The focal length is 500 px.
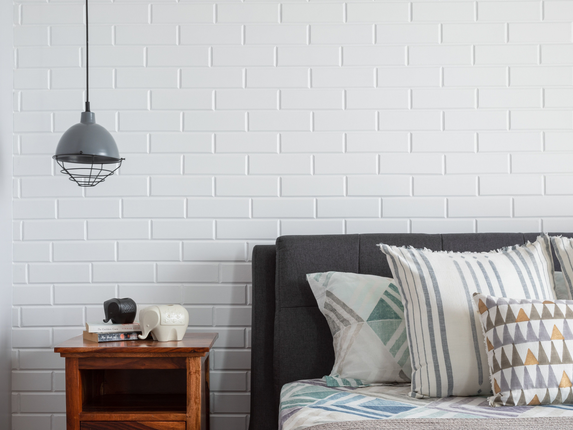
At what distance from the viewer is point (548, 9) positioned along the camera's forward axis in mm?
1970

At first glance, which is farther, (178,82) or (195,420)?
(178,82)

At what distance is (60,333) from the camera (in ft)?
6.39

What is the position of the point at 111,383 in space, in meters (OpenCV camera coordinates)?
(-0.64, 0.61, 1.79)

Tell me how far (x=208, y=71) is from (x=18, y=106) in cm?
76

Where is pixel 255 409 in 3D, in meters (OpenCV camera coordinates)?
(-0.11, 0.68, 1.72)

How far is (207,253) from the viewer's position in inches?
77.0

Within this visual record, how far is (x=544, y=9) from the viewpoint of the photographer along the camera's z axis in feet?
6.46

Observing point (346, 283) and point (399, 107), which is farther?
point (399, 107)

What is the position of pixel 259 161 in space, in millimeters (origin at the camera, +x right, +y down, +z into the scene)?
(-105, -209, 1965)

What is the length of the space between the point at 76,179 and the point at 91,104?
301mm

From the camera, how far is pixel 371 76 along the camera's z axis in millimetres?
1964

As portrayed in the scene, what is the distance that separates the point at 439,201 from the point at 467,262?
1.78 feet

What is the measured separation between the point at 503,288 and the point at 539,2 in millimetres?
1261

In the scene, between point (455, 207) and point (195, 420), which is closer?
point (195, 420)

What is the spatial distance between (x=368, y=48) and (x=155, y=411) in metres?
1.52

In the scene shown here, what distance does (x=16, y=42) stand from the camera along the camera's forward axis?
1979 mm

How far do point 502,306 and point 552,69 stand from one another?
3.85 ft

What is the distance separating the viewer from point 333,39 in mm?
1967

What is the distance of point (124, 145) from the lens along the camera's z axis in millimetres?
1963

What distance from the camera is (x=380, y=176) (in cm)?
196
